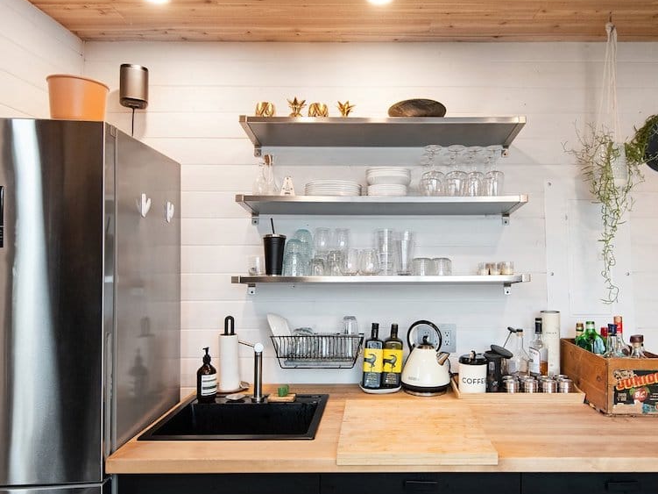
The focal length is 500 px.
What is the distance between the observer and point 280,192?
7.46 feet

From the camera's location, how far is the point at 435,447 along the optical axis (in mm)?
1484

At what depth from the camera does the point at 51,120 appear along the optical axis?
5.04ft

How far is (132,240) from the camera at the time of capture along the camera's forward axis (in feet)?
5.67

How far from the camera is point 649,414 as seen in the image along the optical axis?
180 cm

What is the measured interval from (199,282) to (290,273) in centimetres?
48

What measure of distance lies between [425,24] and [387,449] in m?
1.76

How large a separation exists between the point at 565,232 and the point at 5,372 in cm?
224

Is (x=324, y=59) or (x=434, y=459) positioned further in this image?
(x=324, y=59)

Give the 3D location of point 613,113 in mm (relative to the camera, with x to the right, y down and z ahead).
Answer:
(1324, -615, 2260)

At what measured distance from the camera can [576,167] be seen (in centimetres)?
229

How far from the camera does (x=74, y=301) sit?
1.52 m

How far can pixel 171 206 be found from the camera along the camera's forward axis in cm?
215

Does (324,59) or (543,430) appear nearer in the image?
(543,430)

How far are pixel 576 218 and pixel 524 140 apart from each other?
0.44 m

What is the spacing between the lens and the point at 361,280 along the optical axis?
2.05 metres

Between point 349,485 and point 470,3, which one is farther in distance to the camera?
point 470,3

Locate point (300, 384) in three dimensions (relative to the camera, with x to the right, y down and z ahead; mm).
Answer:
(-128, 653, 2335)

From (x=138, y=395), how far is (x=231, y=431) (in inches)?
17.9

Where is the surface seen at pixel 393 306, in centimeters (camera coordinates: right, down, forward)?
(31, 28, 230)

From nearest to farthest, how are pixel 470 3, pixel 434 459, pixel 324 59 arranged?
pixel 434 459 → pixel 470 3 → pixel 324 59

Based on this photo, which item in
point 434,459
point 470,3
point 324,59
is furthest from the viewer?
point 324,59

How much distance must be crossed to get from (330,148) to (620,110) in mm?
1379
